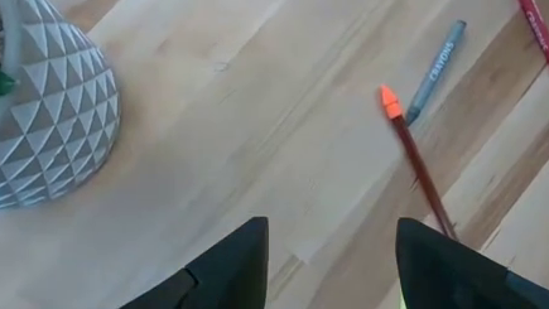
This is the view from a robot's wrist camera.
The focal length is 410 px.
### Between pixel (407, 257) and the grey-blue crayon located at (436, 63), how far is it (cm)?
23.4 centimeters

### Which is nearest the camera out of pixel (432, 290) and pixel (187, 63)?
pixel (432, 290)

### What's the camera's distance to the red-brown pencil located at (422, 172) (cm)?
28.4 centimeters

